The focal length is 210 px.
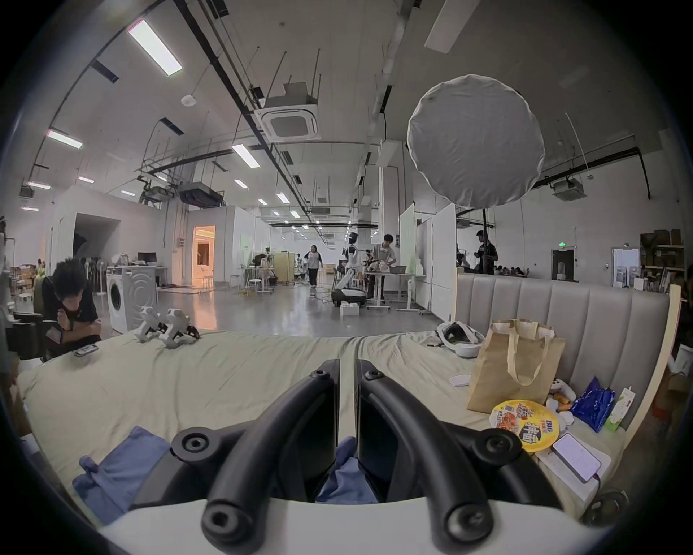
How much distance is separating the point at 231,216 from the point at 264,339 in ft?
22.270

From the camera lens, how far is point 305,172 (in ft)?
22.968

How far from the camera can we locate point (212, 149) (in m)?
4.257

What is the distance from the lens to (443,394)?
1.685ft

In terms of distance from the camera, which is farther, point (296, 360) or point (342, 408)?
point (296, 360)

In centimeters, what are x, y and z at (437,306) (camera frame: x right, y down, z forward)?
(148.6, 45.8, 312.6)

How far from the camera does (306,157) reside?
6248 millimetres

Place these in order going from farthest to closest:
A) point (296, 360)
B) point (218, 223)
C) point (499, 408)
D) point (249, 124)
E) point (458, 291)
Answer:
point (218, 223) > point (249, 124) > point (458, 291) > point (296, 360) > point (499, 408)

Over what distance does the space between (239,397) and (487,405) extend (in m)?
0.683

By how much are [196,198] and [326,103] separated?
498.0cm

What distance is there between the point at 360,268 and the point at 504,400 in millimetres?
4042

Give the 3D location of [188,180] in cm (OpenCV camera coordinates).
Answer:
(-544.7, -335.6, 516.3)

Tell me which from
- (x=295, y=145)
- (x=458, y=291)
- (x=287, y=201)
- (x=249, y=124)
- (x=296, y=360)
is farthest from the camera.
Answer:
(x=287, y=201)

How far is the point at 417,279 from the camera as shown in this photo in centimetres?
419.0

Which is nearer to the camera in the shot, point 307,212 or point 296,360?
point 296,360

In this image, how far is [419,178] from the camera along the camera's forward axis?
623.8cm

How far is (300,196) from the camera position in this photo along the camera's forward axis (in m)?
7.373

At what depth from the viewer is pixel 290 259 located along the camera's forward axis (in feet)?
22.528

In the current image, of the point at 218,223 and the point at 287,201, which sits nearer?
the point at 218,223

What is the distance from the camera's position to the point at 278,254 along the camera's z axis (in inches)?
268.97

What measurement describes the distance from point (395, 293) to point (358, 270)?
62.76 inches

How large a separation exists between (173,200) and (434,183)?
8.136m

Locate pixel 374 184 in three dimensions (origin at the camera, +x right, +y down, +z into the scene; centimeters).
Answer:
(97.4, -332.0, 674.6)
